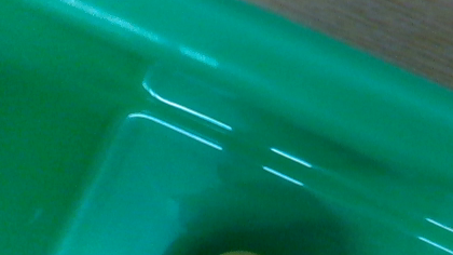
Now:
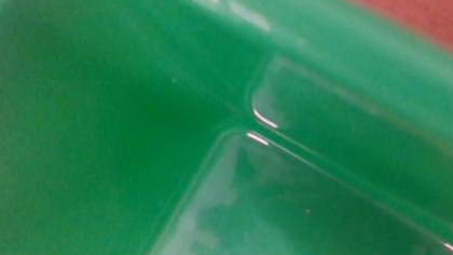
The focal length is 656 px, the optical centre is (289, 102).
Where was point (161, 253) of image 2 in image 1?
[65, 243]
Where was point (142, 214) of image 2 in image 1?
[36, 205]
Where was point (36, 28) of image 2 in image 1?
out of view
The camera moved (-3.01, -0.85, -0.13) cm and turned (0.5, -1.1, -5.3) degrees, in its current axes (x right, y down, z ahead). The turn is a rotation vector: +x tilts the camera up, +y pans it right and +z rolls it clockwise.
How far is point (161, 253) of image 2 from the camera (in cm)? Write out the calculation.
In image 1: (65, 243)
Lens distortion: small
Without the rotation = (65, 243) rotated by (-0.5, 1.1, 5.3) degrees = (66, 227)
Shift in x = 66 - 161 = -95 px
Pixels from centre = 66 - 289 = -223 px
Depth = (focal length * move right - pixels from centre * move ahead) / shift = (656 * (-3.01) - (-223) * (-0.13)) / (-95) = (-1974.56 - 28.99) / (-95) = -2003.55 / (-95) = 21.1 cm
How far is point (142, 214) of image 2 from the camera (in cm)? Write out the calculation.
In image 1: (36, 205)
Lens distortion: small
Without the rotation = (36, 205) rotated by (-0.5, 1.1, 5.3) degrees = (41, 187)
Shift in x = 41 - 142 = -101 px
Pixels from centre = 41 - 289 = -248 px
Depth = (focal length * move right - pixels from centre * move ahead) / shift = (656 * (-3.01) - (-248) * (-0.13)) / (-101) = (-1974.56 - 32.24) / (-101) = -2006.8 / (-101) = 19.9 cm
